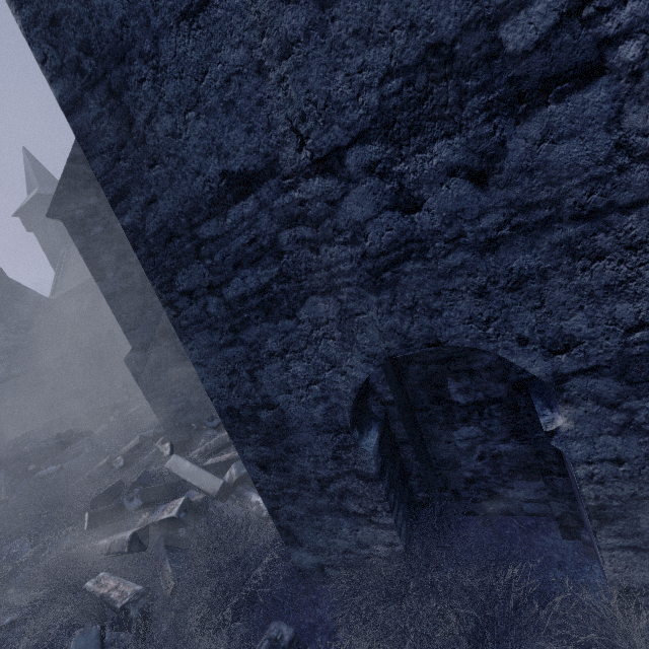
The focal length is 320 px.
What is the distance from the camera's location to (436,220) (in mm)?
1560

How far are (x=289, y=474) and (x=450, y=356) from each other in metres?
1.56

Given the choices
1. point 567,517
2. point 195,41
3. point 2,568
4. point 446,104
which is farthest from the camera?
point 2,568

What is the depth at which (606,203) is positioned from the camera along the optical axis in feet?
4.31

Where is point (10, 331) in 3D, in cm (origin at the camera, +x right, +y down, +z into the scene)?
(-1576, 33, 1630)

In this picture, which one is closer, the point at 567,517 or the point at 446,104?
the point at 446,104

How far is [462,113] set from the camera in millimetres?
1384

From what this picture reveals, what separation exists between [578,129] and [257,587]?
12.6ft

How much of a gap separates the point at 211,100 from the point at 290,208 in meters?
0.71

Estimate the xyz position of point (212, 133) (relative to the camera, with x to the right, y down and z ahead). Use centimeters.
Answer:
(-63, -107, 182)

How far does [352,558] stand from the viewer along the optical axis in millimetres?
2598

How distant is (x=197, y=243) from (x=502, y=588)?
3.08 meters

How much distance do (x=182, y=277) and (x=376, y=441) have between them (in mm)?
1786

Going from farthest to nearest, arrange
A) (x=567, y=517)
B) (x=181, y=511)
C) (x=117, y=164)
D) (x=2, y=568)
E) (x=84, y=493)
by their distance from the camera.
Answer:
(x=84, y=493)
(x=2, y=568)
(x=181, y=511)
(x=567, y=517)
(x=117, y=164)

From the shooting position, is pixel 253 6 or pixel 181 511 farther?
pixel 181 511

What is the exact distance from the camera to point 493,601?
2088 millimetres

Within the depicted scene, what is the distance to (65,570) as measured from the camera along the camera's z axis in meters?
3.74

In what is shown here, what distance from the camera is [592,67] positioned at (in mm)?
1199

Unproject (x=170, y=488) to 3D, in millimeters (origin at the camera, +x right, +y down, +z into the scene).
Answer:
(-2153, 2295, 4547)

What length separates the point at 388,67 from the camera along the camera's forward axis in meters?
1.42

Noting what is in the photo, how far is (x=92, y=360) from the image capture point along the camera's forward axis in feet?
57.0

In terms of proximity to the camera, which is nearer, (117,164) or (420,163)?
(420,163)

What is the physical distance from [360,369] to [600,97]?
5.22ft
